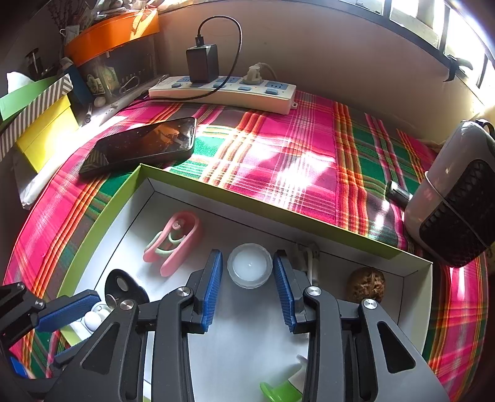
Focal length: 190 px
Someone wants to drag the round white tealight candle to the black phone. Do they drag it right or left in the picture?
left
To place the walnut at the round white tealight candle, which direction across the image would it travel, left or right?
left
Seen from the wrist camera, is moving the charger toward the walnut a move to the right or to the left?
right
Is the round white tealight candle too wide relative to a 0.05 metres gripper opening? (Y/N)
N
